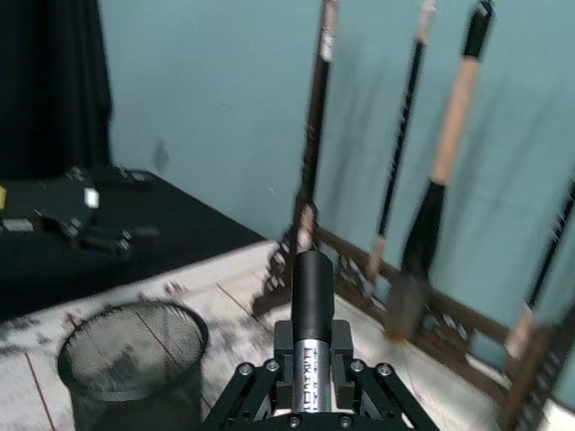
Could you tell me how far apart the pen holder at column 135, row 368 and the marker at column 312, row 298 really are? Measure in mm.
Around 189 mm, point to point.

Given the marker at column 312, row 298 and the pen holder at column 135, row 368, return the one closer to the camera.
Closer: the marker

Find the depth of point column 355, row 89. Measure in mm.
Point column 355, row 89 sits about 453 mm away.

Work out how far point column 535, row 205 is from the camera's viewpoint. Measure in mm.
About 345 mm from the camera.

Based on this photo, what's the distance between point column 355, row 89 and point column 570, row 256? Measure in mm.
Close to 273 mm.

Judging from the image, how far is point column 234, row 256 from point column 474, row 170? Measure in mm.
My estimate is 319 mm.

Give me the range from the camera to point column 319, row 62. Measure in mm.
330 mm.

